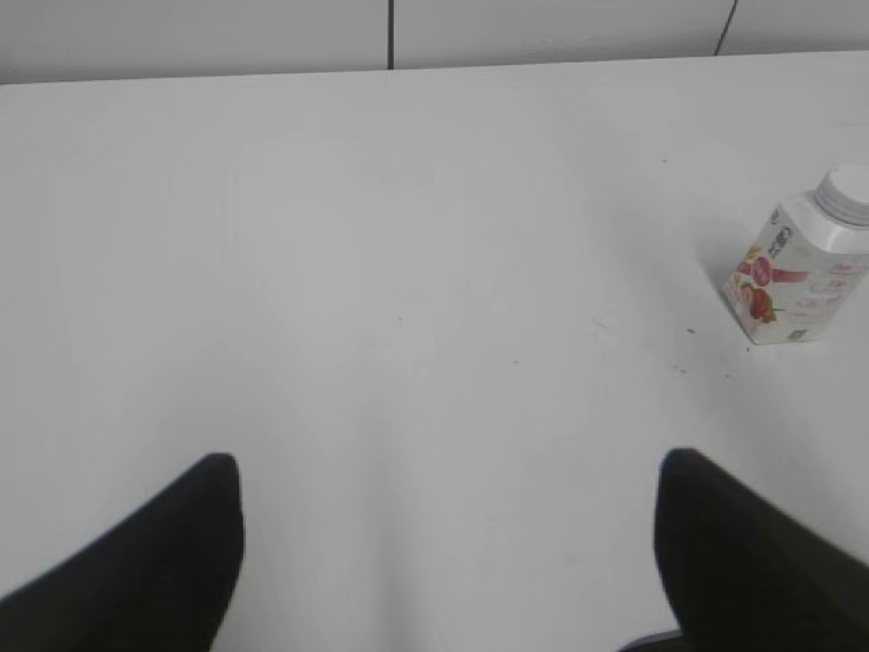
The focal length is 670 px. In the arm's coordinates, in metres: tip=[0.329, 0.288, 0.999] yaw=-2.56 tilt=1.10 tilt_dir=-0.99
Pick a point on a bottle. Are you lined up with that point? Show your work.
Bottle: at (794, 277)
Spot straight below the gripper: below the image
Gap right in the image ≈ 0.204 m
Gap up in the image ≈ 0.219 m
Image right, in the arm's axes = (cos(yaw), sin(yaw)) = (cos(-2.56), sin(-2.56)) = (-0.836, -0.549)
Image up, in the arm's axes = (-sin(yaw), cos(yaw)) = (0.549, -0.836)
Move = gap right × image right + gap up × image up = 0.204 × (-0.836, -0.549) + 0.219 × (0.549, -0.836) = (-0.050, -0.295) m
Target = tip + move = (0.329, 0.288) + (-0.050, -0.295) = (0.279, -0.007) m
Length of the move = √((-0.050)² + (-0.295)²) = 0.299 m
Lined up (within 0.02 m)? 0.299 ≥ 0.02, so no
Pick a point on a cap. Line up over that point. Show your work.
Cap: at (843, 194)
Spot straight below the gripper: below the image
Gap right in the image ≈ 0.213 m
Gap up in the image ≈ 0.231 m
Image right, in the arm's axes = (cos(yaw), sin(yaw)) = (cos(-2.56), sin(-2.56)) = (-0.836, -0.549)
Image up, in the arm's axes = (-sin(yaw), cos(yaw)) = (0.549, -0.836)
Move = gap right × image right + gap up × image up = 0.213 × (-0.836, -0.549) + 0.231 × (0.549, -0.836) = (-0.051, -0.310) m
Target = tip + move = (0.329, 0.288) + (-0.051, -0.310) = (0.278, -0.022) m
Length of the move = √((-0.051)² + (-0.310)²) = 0.314 m
Lined up to begin with (within 0.02 m)? 0.314 ≥ 0.02, so no
